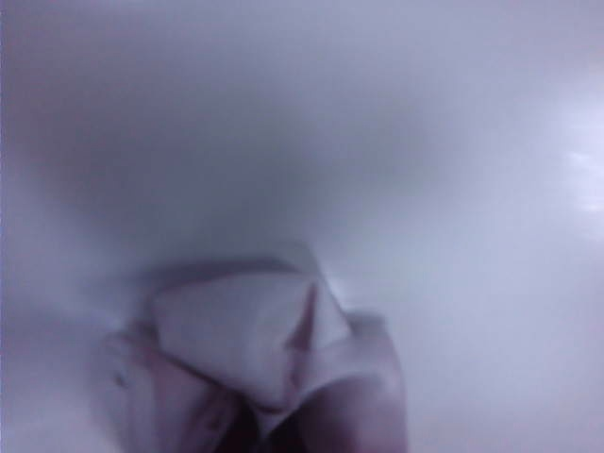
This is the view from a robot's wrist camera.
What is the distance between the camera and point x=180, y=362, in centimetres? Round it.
Somewhere near 11 centimetres.
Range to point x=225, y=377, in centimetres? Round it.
It's roughly 11 centimetres from the lens.
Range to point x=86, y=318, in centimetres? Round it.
It's 11 centimetres away.
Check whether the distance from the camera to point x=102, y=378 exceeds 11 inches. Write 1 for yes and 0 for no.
0
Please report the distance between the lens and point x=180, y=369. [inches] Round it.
I'd estimate 4 inches.
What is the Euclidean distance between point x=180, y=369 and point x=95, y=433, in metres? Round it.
That's roughly 0.03 metres.
